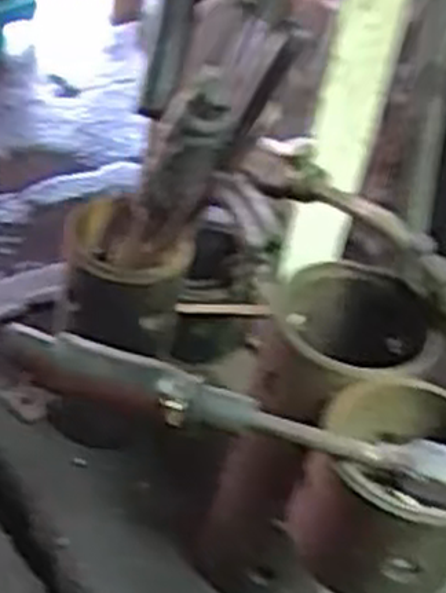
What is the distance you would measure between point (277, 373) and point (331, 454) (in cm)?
9.6

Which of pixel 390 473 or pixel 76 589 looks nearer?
pixel 390 473

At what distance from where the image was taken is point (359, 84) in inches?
26.50

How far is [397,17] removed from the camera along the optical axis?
64.7cm

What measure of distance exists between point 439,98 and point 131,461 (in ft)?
1.061

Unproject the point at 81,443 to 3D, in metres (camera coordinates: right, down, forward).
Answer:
(-0.105, 0.110, 0.769)

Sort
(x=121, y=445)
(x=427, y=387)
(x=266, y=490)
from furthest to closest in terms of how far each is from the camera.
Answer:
(x=121, y=445) > (x=266, y=490) > (x=427, y=387)

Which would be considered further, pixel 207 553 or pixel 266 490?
pixel 207 553

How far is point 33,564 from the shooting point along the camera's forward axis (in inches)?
27.73

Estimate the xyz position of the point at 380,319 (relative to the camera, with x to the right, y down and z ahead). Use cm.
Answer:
(8.8, 1.4, 59.7)

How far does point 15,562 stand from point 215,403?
0.287 m

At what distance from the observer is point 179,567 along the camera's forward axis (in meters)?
0.697

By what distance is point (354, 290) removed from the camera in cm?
59.7

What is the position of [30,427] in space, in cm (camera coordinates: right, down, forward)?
(-14.5, 9.9, 77.9)

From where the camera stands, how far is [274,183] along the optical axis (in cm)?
67.6

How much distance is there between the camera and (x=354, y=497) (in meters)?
0.483

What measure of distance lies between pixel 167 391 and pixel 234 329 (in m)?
0.335

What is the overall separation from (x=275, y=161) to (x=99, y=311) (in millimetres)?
147

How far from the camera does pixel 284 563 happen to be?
63.5 centimetres

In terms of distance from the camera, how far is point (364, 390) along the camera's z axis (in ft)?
1.733

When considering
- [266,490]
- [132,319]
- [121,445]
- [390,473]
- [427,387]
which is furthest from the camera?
[121,445]

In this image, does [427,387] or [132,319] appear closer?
[427,387]

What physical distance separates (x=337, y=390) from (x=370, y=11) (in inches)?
9.65
